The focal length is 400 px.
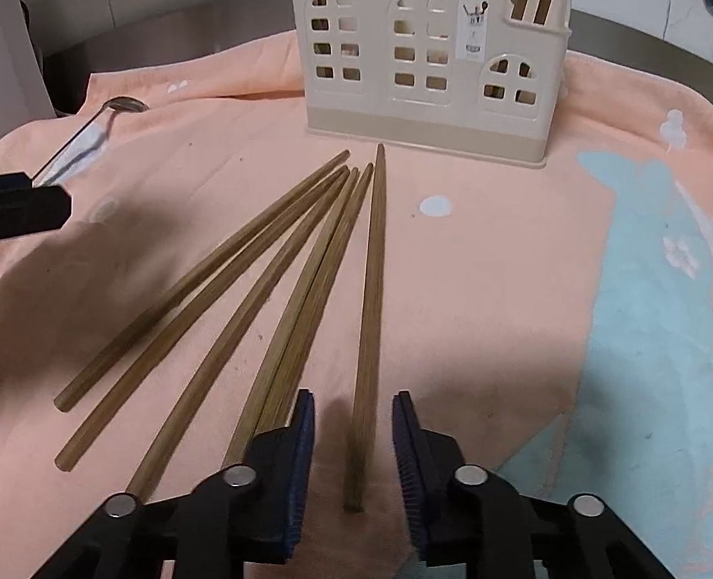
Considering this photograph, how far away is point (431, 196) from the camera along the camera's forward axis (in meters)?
0.23

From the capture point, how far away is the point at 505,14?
184mm

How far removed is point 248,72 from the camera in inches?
13.30

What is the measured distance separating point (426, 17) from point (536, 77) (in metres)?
0.08

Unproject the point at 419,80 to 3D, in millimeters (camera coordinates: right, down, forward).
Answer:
(42, -141, 237)

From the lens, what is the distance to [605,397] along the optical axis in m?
0.14

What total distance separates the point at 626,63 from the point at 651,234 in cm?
19.9

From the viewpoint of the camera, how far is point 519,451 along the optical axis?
125 mm

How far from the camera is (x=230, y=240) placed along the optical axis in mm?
205

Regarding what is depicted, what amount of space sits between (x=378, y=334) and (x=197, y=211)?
5.66 inches

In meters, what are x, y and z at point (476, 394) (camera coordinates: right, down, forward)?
(0.046, 0.040, 0.142)

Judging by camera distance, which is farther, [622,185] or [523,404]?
[622,185]

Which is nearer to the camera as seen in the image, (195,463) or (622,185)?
(195,463)

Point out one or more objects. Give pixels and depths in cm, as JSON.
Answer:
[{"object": "towel", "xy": [479, 265], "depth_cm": 19.0}, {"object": "holder", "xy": [428, 59], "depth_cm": 22.4}]

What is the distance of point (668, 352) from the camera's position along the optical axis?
0.15 metres

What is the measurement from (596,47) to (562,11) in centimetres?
12.4

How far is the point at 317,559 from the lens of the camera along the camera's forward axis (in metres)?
0.10

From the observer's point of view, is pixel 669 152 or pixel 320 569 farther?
pixel 669 152
